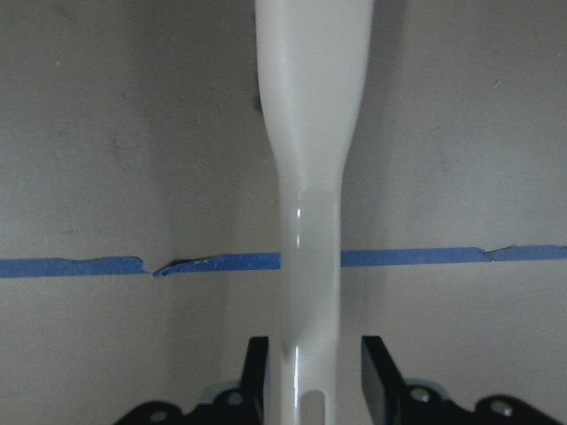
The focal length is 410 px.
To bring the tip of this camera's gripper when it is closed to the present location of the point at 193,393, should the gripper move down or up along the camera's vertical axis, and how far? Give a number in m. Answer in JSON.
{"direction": "down", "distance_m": 0.048}

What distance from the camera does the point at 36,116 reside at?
0.574ft

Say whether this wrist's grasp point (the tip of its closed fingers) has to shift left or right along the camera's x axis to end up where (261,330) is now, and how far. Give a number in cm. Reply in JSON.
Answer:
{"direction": "left", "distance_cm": 2.6}

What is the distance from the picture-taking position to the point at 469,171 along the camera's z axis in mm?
222

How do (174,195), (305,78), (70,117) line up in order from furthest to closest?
1. (174,195)
2. (70,117)
3. (305,78)

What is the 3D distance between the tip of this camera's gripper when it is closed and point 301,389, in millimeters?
15

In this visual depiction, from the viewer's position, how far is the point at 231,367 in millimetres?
239

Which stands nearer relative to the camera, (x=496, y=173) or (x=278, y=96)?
(x=278, y=96)

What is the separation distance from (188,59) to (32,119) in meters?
0.071

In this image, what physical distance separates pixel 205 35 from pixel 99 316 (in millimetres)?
149

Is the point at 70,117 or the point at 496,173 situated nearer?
the point at 70,117

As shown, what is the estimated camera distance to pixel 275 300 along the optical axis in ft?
0.750

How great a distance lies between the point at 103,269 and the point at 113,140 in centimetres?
6.6

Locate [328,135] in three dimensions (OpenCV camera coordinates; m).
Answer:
(0.014, -0.027, 0.147)

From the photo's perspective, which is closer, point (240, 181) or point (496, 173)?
point (240, 181)

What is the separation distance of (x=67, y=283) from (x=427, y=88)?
20.3cm

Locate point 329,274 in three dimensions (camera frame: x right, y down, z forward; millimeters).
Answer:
(15, 25, 157)

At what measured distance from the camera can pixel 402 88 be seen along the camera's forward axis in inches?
7.83

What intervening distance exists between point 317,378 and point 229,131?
11.5 centimetres

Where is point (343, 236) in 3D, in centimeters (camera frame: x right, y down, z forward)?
(2.9, 1.5, 22.2)

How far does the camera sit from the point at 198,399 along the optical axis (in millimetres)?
241

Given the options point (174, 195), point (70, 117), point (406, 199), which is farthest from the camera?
point (406, 199)

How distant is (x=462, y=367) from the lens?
0.273m

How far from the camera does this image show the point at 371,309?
24.2 centimetres

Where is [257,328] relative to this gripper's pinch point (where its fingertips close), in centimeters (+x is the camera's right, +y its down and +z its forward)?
(-2.9, 0.8, 7.3)

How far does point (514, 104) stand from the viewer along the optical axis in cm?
21.3

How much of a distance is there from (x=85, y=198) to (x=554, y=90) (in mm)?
242
